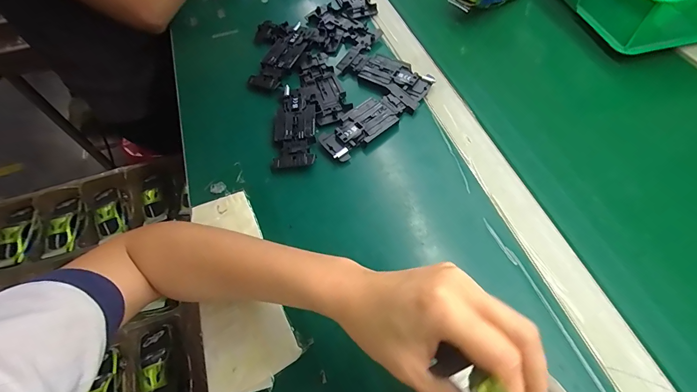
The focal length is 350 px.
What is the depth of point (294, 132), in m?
0.410
